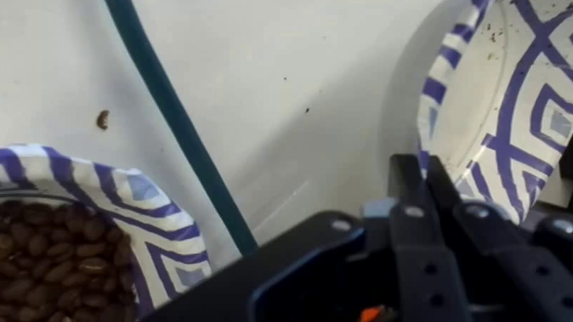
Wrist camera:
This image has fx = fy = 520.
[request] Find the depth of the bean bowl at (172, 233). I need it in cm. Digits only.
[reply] 20
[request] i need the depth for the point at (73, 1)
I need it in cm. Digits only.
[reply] 19
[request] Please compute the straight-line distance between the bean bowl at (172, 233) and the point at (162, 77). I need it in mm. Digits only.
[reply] 58
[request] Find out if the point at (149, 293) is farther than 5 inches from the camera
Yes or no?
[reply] yes
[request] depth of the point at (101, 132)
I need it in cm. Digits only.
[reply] 21
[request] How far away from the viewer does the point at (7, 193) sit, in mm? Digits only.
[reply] 180
